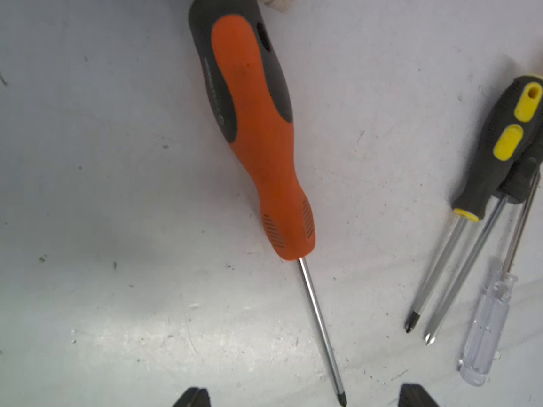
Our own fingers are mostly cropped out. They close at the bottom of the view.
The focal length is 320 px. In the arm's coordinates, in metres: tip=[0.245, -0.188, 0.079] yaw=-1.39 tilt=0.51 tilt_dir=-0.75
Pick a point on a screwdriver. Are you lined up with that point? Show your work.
Screwdriver: at (240, 66)
Spot straight below the gripper: (238, 307)
Offset right in the picture: about -0.005 m
Offset up in the picture: about 0.095 m
Picture right, in the arm's axes = (cos(yaw), sin(yaw)) = (cos(-1.39), sin(-1.39)) = (0.180, -0.984)
Picture up, in the arm's axes = (-sin(yaw), cos(yaw)) = (0.984, 0.180)
Move = offset right * picture right + offset up * picture up = -0.005 * (0.180, -0.984) + 0.095 * (0.984, 0.180) = (0.093, 0.022) m
New position = tip + move = (0.245, -0.188) + (0.093, 0.022) = (0.338, -0.166) m
Distance to move = sqrt(0.093^2 + 0.022^2) = 0.096 m
Lined up (within 0.02 m)? 0.096 >= 0.02, so no
